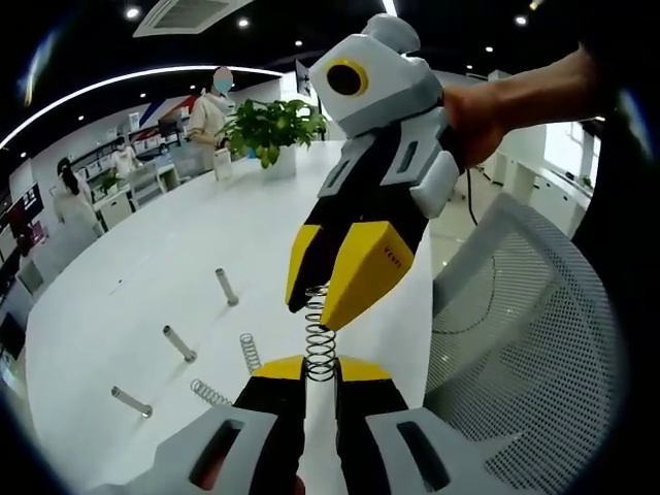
- nearer the camera, the spot at pixel (435, 196) or the spot at pixel (236, 87): the spot at pixel (435, 196)
- the spot at pixel (208, 118) observed depth: 45.2 in
- distance camera to the spot at pixel (264, 184): 29.4 in
- camera range gap the spot at pixel (258, 87) over the spot at pixel (387, 336): 174.2 in
- real distance the spot at pixel (217, 261) to the spot at pixel (435, 196): 14.9 in
- estimated 3D distance, the spot at pixel (264, 184) to the spot at pixel (236, 87): 254.3 in
